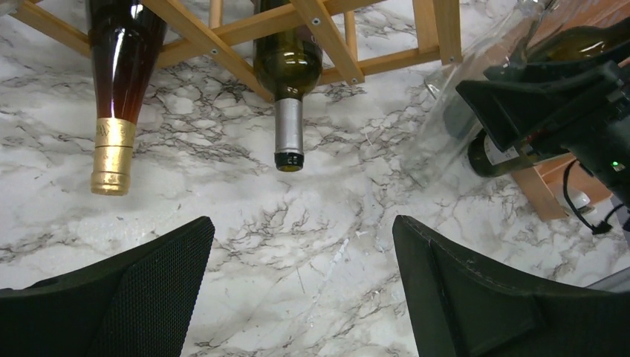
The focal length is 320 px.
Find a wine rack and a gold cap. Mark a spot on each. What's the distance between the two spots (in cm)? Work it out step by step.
Wine rack: pixel (211, 39), depth ≈ 28.8 cm
Gold cap: pixel (110, 182), depth ≈ 26.4 cm
Difference in the image plane ≈ 15.0 cm
Depth difference = 28.8 - 26.4 = 2.4 cm
Straight-line distance = √(difference in the image plane² + depth difference²) = √(15.0² + 2.4²) = 15.2 cm
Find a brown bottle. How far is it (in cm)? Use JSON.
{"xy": [128, 29], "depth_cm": 27.5}
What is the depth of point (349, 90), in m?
0.467
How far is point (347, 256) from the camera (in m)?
0.402
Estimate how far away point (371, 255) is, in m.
0.416
